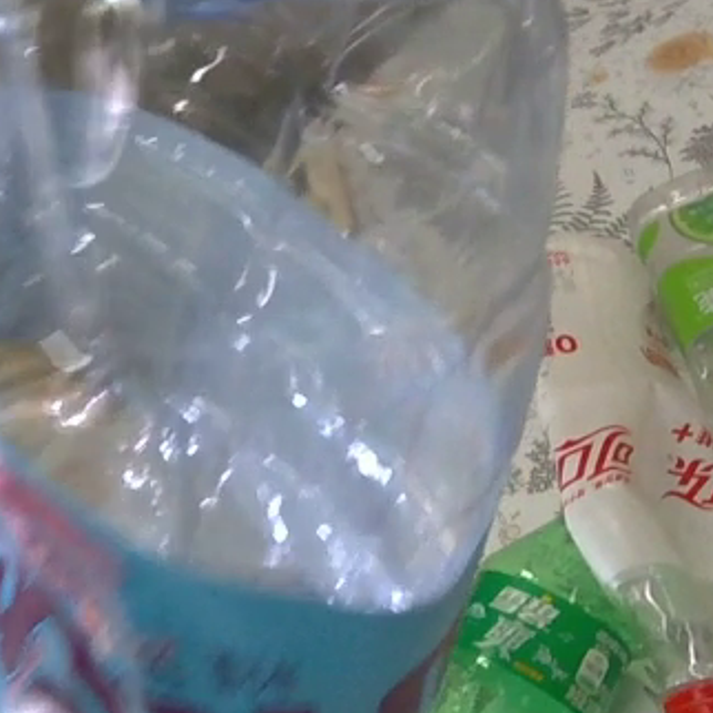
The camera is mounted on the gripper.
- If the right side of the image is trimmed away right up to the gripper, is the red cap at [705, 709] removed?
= yes
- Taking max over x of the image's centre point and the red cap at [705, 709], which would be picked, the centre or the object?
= the object
